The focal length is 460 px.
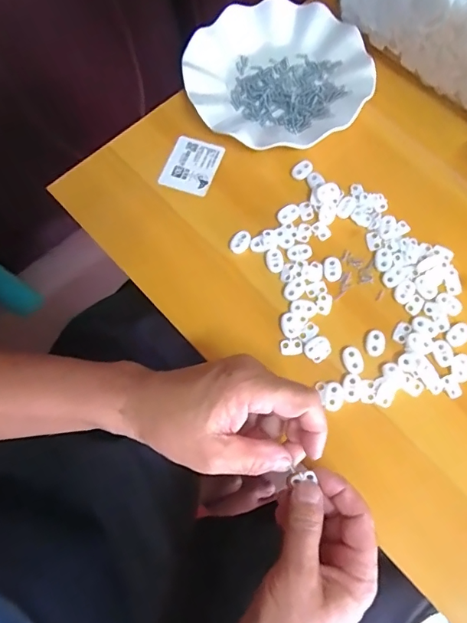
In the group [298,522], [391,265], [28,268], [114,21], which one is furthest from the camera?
[28,268]

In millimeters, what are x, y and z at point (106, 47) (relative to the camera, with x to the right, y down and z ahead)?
(-179, -375, 670)

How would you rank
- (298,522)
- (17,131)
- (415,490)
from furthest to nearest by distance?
(17,131) > (415,490) > (298,522)

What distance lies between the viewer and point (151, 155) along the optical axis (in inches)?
18.14

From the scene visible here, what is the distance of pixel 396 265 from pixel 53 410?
300 mm

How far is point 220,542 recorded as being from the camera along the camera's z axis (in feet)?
1.514

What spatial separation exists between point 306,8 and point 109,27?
0.974ft

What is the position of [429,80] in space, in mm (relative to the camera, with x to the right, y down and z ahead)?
(200, -235, 451)

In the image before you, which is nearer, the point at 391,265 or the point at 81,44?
the point at 391,265

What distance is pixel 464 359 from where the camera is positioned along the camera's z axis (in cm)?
36.7

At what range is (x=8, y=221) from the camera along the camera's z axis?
2.914 feet

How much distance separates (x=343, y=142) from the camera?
47.9 centimetres

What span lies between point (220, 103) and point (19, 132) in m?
0.442

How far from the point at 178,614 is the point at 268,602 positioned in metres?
0.162

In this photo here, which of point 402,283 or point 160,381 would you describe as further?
point 402,283

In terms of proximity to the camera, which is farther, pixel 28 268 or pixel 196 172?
pixel 28 268

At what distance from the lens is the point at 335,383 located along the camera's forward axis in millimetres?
372

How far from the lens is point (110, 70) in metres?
0.709

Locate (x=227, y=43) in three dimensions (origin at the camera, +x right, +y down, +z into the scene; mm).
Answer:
(-5, -284, 488)

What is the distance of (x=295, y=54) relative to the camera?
0.484 meters

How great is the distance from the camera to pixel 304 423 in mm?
298

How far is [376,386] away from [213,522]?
0.236 m
